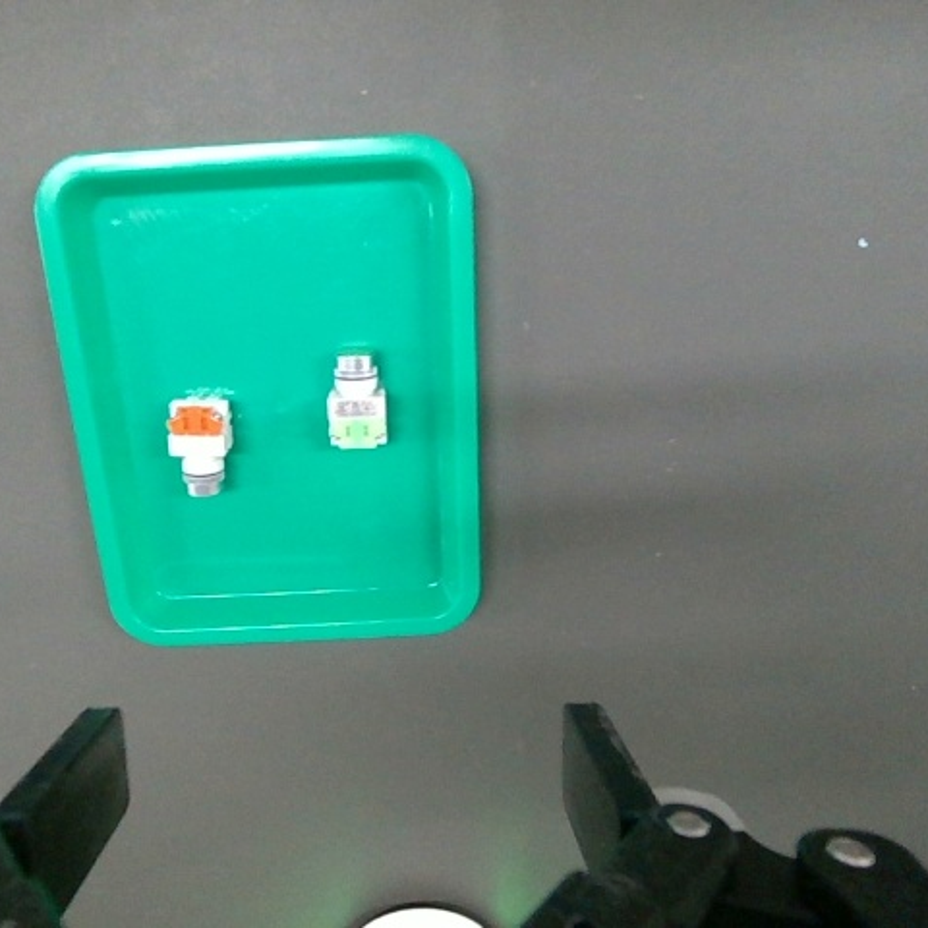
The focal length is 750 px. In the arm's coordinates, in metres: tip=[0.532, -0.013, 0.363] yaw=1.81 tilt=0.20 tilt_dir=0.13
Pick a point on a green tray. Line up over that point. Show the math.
Green tray: pixel (261, 174)
Where the gripper would land: (389, 414)
Gap right in the image: about -0.074 m
Gap up in the image: about 0.155 m
Image right, in the arm's axes = (cos(yaw), sin(yaw)) = (cos(1.81), sin(1.81)) = (-0.237, 0.972)
Image up, in the arm's axes = (-sin(yaw), cos(yaw)) = (-0.972, -0.237)
Move = gap right * image right + gap up * image up = -0.074 * (-0.237, 0.972) + 0.155 * (-0.972, -0.237) = (-0.133, -0.109) m
Target = tip + move = (0.532, -0.013) + (-0.133, -0.109) = (0.399, -0.122) m
Distance to move = sqrt((-0.133)^2 + (-0.109)^2) = 0.172 m
Lined up already (within 0.02 m)? 0.172 >= 0.02, so no
